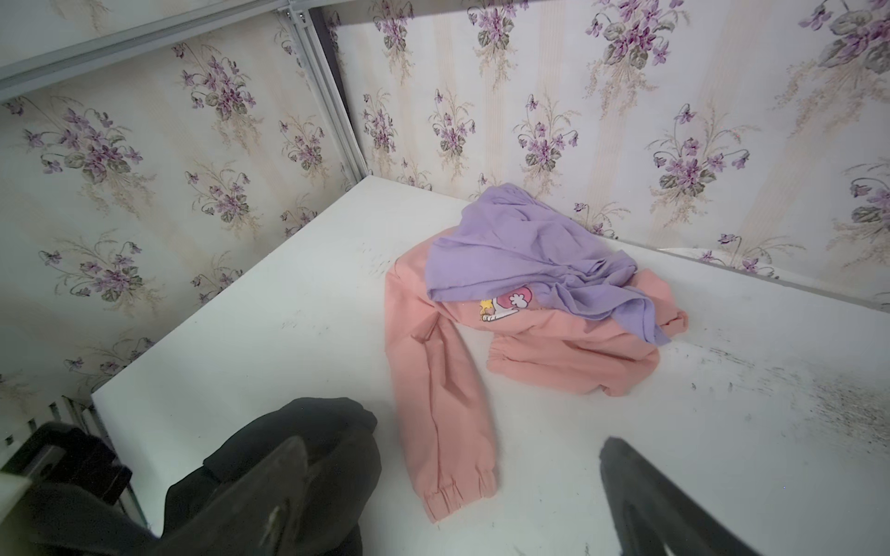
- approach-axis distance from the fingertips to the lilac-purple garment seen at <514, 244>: 15 in
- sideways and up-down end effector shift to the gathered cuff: Right by 1 in / down by 10 in
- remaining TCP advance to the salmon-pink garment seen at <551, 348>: 10 in
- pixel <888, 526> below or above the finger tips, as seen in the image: Below
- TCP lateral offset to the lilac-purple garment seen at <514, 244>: Right by 4 in
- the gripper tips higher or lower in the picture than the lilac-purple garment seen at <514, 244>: Lower
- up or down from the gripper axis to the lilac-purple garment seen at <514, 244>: Down
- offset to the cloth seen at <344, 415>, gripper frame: Left by 5 in / down by 9 in / forward by 8 in
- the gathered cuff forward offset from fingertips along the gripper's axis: 5 in
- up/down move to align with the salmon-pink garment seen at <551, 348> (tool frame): Down by 7 in
